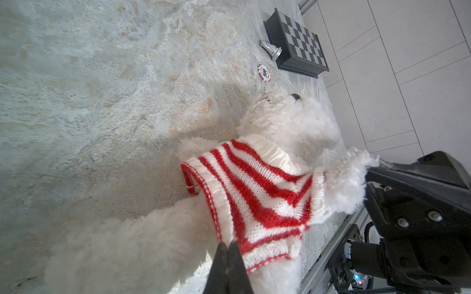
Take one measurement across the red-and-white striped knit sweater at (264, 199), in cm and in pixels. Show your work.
True span ≈ 10.5 cm
Opposite edges: (236, 140), (293, 257)
Apparent span = √((293 - 236)² + (257 - 140)²) = 130 px
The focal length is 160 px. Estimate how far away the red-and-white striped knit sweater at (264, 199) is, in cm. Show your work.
Depth = focal length × true span / apparent span = 160 × 10.5 / 130 = 12.9 cm
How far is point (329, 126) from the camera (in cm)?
19.1
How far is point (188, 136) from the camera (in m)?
0.22
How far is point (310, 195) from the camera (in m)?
0.13
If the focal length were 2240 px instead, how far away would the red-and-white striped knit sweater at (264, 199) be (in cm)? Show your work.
Depth = focal length × true span / apparent span = 2240 × 10.5 / 130 = 180.9 cm
